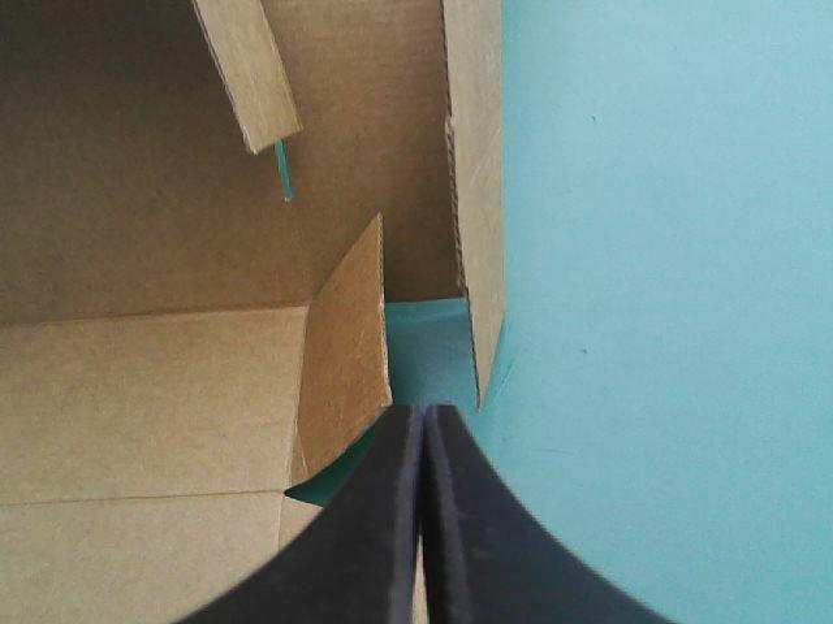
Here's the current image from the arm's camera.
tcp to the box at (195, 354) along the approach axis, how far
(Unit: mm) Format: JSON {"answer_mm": 206}
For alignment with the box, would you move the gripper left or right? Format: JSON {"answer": "left"}
